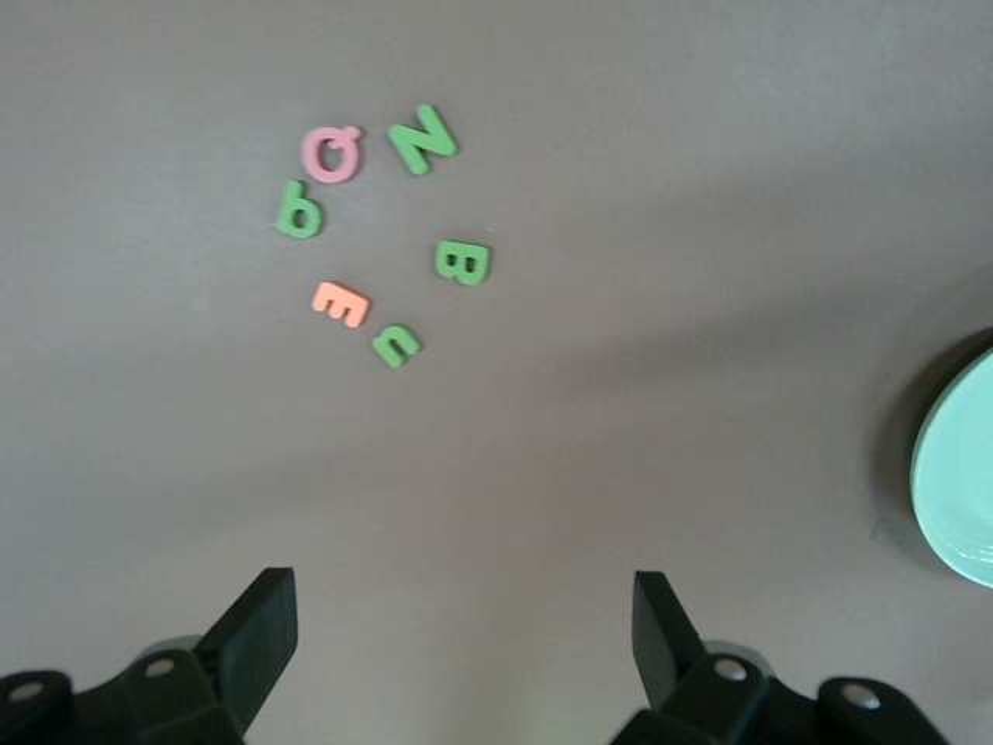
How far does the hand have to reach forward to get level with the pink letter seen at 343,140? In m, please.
approximately 0.210 m
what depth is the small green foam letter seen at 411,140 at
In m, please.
approximately 0.356 m
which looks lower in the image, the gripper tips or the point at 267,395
the gripper tips
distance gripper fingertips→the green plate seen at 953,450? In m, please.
approximately 0.403 m
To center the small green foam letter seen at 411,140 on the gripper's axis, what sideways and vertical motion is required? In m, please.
left 0.043 m, then up 0.186 m
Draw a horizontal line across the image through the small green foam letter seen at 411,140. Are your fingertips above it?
no
